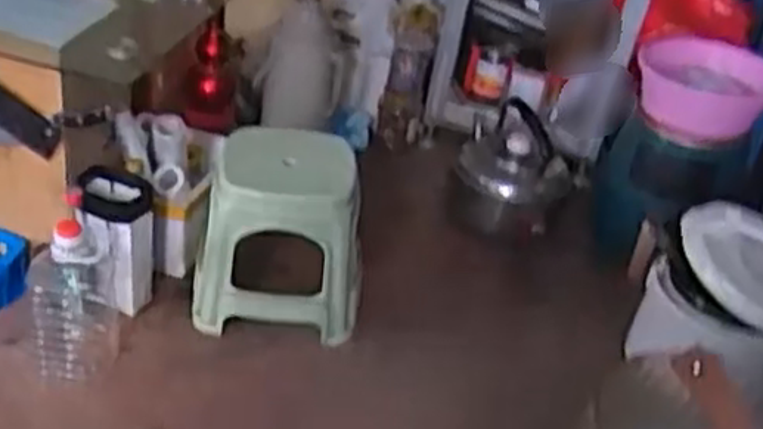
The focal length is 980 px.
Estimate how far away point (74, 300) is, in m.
1.610
